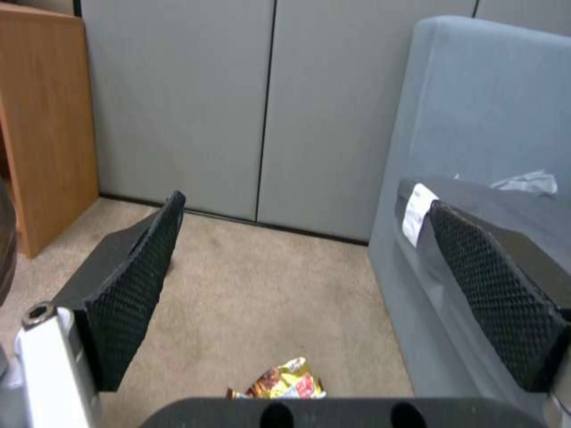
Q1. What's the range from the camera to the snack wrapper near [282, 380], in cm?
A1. 53.2

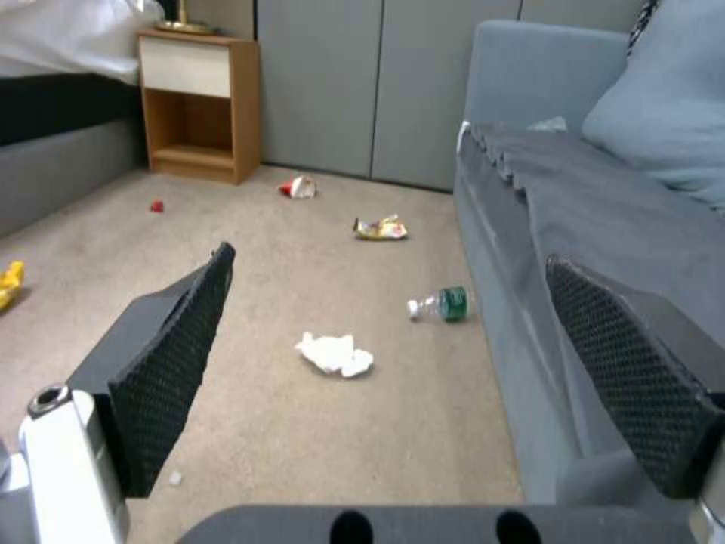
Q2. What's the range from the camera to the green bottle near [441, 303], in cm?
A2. 89.1

